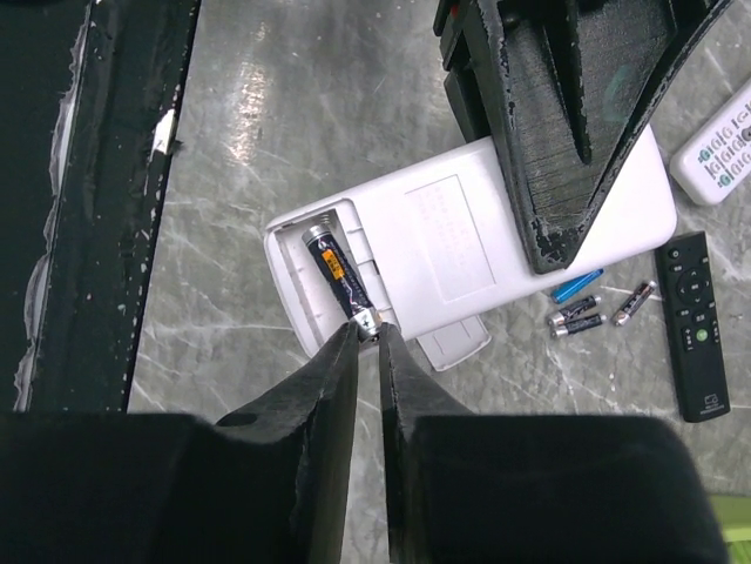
In Hebrew reading order, which of the dark battery at (319, 240) or the remote control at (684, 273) would be read first?
[A] the remote control [B] the dark battery
Answer:
A
Supposing the image were spun a quarter turn four times, would the remote control lie to the right or left of the dark battery at (319, 240)?
[A] left [B] right
Answer:
B
